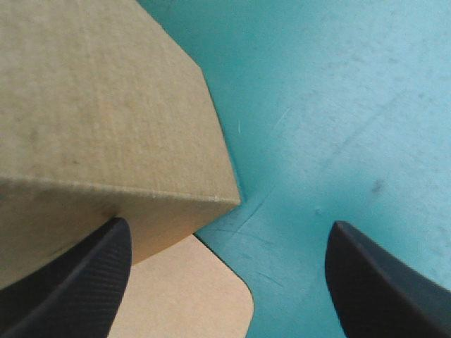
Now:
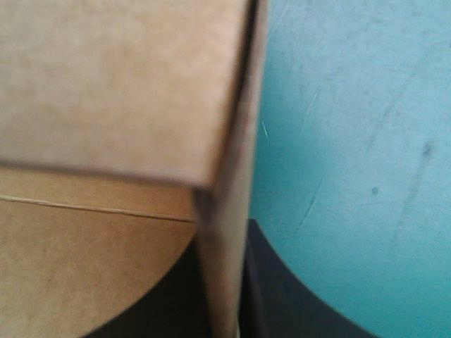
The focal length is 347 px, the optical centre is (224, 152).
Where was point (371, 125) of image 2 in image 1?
[329, 149]
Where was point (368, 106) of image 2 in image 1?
[331, 131]
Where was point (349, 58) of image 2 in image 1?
[325, 85]
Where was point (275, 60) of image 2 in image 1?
[264, 71]
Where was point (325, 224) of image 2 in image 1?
[266, 229]
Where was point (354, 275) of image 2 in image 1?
[279, 288]
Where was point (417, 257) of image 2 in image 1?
hidden
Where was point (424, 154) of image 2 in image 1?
[373, 190]
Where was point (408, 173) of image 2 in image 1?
[352, 203]
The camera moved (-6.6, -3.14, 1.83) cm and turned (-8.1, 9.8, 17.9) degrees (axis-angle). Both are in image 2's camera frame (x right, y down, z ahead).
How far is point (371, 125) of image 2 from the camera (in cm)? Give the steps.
Same point in image 1: (329, 149)
Lens distortion: small
With the camera's turn undone = (329, 149) rotated by (8.1, -9.8, -17.9) degrees = (255, 79)
Parallax in x = 255 − 371 = -116 px
Pixels from centre = 255 − 224 = 31 px
Depth = (focal length × move right − pixels from centre × move ahead) ÷ parallax = (347 × (-6.6) − 31 × 1.83) ÷ (-116) = (-2290.2 − 56.73) ÷ (-116) = -2346.93 ÷ (-116) = 20.2 cm
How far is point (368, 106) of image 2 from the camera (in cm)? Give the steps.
Same point in image 1: (331, 131)
Lens distortion: small
With the camera's turn undone = (331, 131) rotated by (8.1, -9.8, -17.9) degrees = (252, 61)
Parallax in x = 252 − 368 = -116 px
Pixels from centre = 252 − 224 = 28 px
Depth = (focal length × move right − pixels from centre × move ahead) ÷ parallax = (347 × (-6.6) − 28 × 1.83) ÷ (-116) = (-2290.2 − 51.24) ÷ (-116) = -2341.44 ÷ (-116) = 20.2 cm
